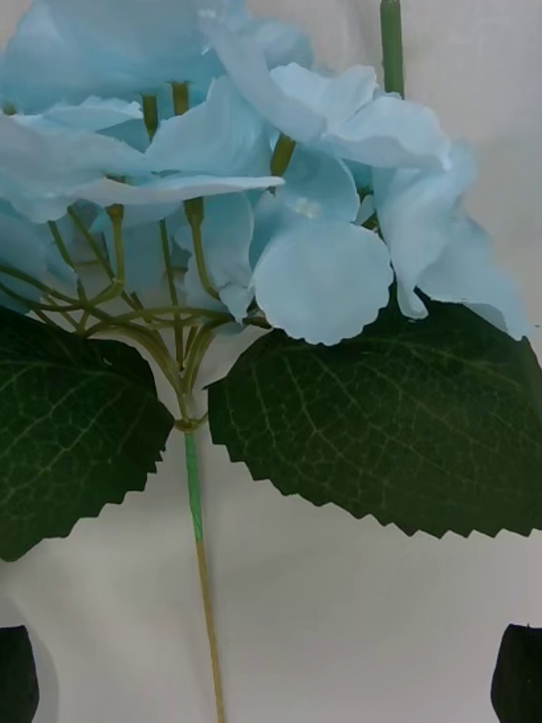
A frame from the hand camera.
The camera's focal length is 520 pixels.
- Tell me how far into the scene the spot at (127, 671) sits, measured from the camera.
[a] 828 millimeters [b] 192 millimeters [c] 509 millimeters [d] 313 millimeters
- [b]
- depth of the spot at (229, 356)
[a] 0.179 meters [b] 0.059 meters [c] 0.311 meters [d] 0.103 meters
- [a]
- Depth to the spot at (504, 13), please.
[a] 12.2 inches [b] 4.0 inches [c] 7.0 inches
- [c]
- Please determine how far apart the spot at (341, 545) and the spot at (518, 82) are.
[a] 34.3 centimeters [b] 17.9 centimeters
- [b]
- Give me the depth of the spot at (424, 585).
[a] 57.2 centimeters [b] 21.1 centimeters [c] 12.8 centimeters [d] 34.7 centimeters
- [b]
